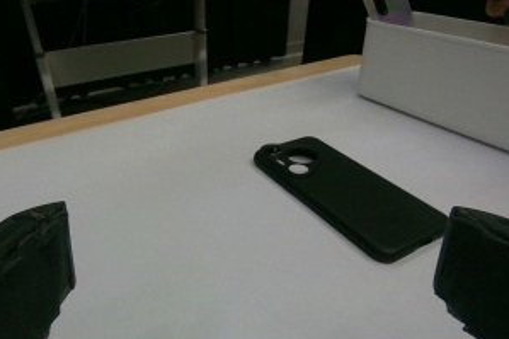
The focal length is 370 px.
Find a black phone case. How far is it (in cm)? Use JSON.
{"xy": [385, 220], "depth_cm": 27.1}
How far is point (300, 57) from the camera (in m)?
2.765
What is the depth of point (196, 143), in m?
0.386
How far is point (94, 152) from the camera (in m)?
0.369
